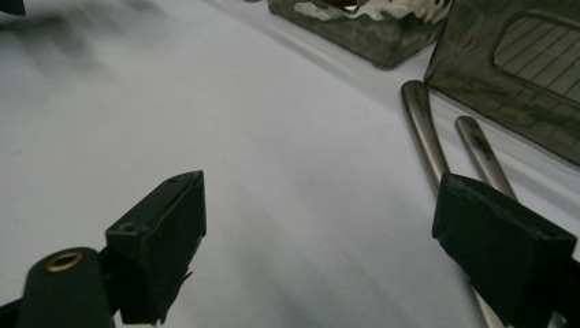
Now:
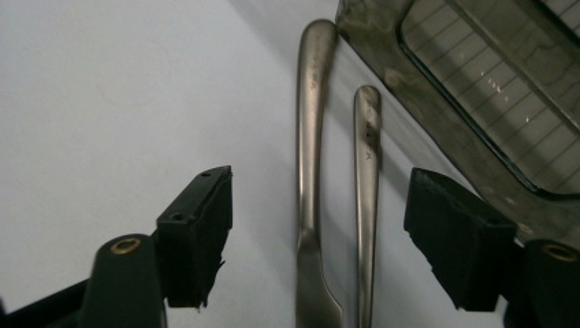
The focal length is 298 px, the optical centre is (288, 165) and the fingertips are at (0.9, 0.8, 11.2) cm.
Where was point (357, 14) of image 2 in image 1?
[447, 65]
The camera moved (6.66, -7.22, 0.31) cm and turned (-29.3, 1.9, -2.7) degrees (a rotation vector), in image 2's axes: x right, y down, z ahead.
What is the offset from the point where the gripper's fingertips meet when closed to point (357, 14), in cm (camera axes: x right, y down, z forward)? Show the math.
In image 1: (447, 65)
Lens distortion: small
With the camera's turn undone = (447, 65) rotated by (29.3, -1.9, 2.7) degrees = (504, -146)
Shift in y = -146 − 14 = -160 px
Pixels from centre = -146 − 165 = -311 px
Depth = (focal length × move down − pixels from centre × move ahead) ÷ shift = (298 × (-7.22) − (-311) × 0.31) ÷ (-160) = (-2151.56 − (-96.41)) ÷ (-160) = -2055.15 ÷ (-160) = 12.8 cm
Right of the camera = (x − centre x) × depth ÷ focal length = (357 − 288) × 12.8 ÷ 298 = 3.0 cm
Down from the camera = (y − centre y) × depth ÷ focal length = (14 − 165) × 12.8 ÷ 298 = -6.5 cm
Offset = (right, down, depth) − fingertips = (3.0, -6.5, 12.8) − (0.9, 0.8, 11.2) = (2.1, -7.3, 1.6) cm
Would closing now pinch that exact spot? no
